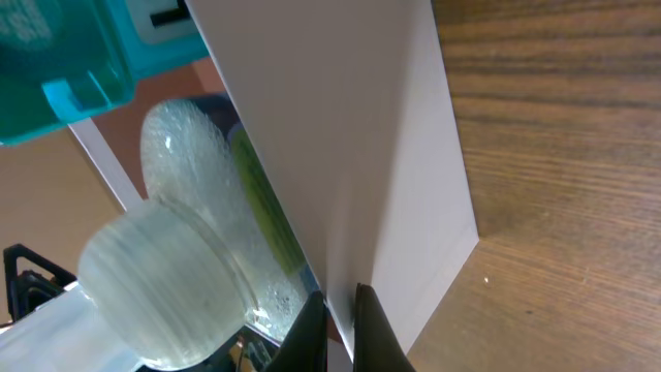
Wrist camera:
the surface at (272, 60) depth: 0.07 m
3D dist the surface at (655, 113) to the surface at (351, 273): 0.10 m
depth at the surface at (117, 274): 0.08 m
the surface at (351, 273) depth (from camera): 0.10 m
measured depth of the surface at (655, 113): 0.10 m
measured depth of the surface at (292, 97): 0.08 m
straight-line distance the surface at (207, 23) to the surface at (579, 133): 0.12 m
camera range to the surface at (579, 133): 0.11 m
